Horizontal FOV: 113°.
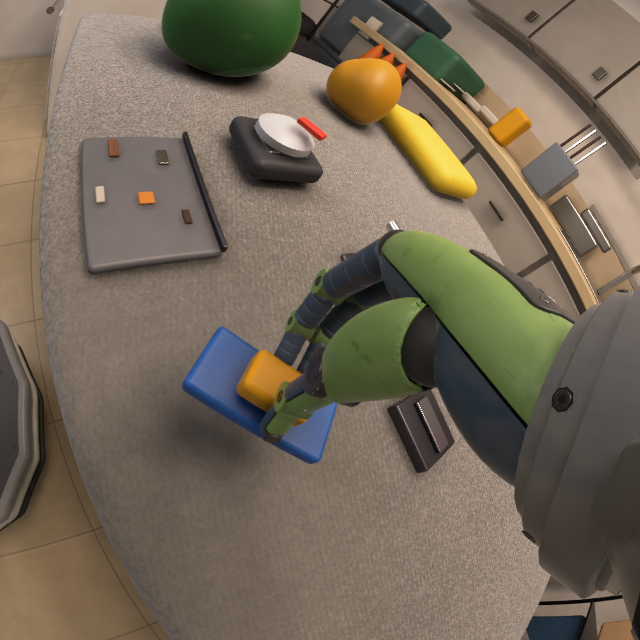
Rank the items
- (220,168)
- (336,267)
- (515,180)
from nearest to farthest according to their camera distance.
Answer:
(336,267)
(220,168)
(515,180)

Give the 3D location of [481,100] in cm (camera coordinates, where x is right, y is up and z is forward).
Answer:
(115.3, 156.7, 175.7)

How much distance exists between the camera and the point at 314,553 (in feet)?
0.790

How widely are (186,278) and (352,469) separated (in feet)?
0.822

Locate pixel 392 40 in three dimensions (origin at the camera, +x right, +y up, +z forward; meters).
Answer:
(0.475, 1.832, 1.545)

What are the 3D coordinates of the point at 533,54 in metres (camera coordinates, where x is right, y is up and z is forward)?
(1.660, 2.064, 1.535)

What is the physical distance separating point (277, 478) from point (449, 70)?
2.197m

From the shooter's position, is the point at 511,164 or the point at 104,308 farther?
the point at 511,164

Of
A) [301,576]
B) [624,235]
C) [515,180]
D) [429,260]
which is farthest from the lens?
[624,235]

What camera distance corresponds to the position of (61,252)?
229 millimetres

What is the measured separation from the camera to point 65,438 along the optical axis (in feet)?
2.262

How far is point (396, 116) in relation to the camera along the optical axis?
791 millimetres

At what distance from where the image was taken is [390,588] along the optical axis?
25.6 centimetres

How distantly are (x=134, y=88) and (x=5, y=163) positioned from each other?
1.203 meters

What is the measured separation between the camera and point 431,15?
138.9 cm

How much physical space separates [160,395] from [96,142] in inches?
12.02

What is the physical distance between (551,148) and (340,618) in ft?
6.088

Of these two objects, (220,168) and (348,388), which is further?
(220,168)

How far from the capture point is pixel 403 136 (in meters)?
0.787

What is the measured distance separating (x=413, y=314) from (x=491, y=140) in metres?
1.738

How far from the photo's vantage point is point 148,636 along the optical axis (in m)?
0.522

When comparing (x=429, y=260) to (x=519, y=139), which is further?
(x=519, y=139)

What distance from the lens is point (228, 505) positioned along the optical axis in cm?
22.6
